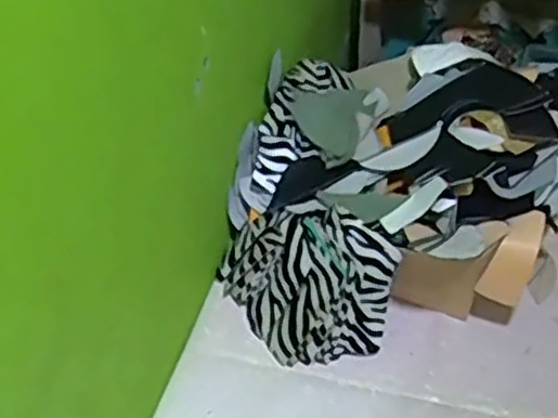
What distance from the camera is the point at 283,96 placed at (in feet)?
3.273

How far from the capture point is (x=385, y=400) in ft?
2.700

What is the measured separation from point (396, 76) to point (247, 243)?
320 millimetres

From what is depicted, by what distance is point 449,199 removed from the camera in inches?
33.09

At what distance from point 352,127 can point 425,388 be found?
33.2 centimetres

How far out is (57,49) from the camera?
520 mm

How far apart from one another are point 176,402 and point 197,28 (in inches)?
15.16

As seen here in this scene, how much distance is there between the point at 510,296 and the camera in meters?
0.838

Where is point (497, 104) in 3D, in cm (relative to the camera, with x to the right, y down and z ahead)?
(26.1, -12.4, 91.6)

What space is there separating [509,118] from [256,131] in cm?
30.5

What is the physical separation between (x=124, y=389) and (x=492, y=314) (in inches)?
16.29

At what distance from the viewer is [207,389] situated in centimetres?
83.8

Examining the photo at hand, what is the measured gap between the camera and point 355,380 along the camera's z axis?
0.840 metres

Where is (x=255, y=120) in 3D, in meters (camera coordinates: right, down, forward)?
(-0.028, -0.107, 0.959)

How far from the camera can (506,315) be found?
2.836ft

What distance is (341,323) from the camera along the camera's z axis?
831 millimetres

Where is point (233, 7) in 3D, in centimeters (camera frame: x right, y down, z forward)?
(-4.5, -20.4, 80.1)
